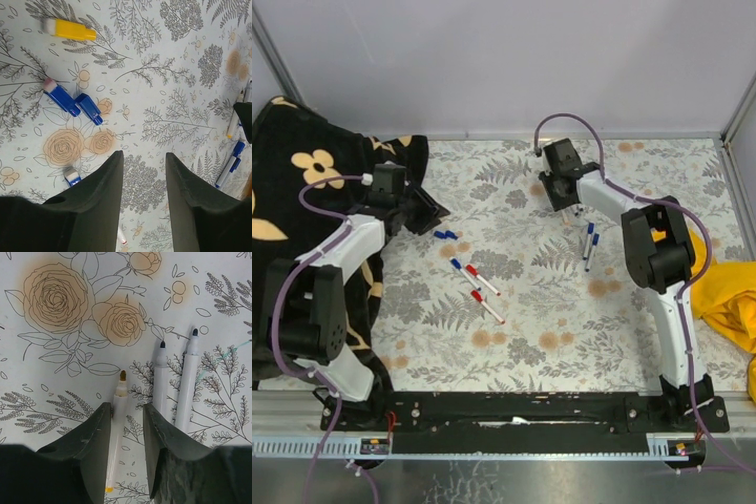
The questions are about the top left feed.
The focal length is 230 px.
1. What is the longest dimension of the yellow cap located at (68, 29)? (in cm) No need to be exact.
It measures roughly 4 cm.
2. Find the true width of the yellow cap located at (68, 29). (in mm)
Somewhere near 13 mm.
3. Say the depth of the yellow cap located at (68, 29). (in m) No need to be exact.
Estimated at 0.18 m.
